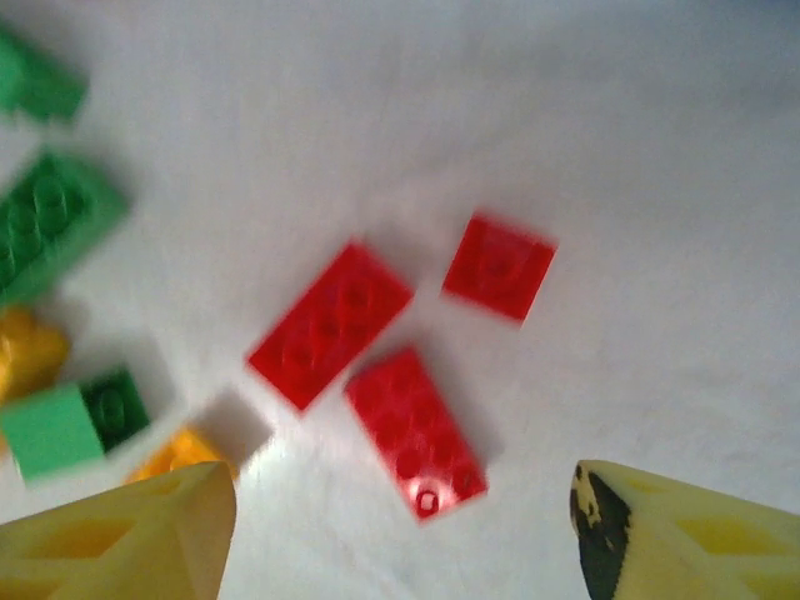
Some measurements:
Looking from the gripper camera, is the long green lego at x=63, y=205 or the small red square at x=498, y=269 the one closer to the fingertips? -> the small red square
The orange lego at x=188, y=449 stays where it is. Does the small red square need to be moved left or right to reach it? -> left
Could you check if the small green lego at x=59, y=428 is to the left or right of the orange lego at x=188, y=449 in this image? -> left
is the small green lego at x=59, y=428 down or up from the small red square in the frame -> down
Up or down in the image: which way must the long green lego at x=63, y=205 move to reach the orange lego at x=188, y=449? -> down
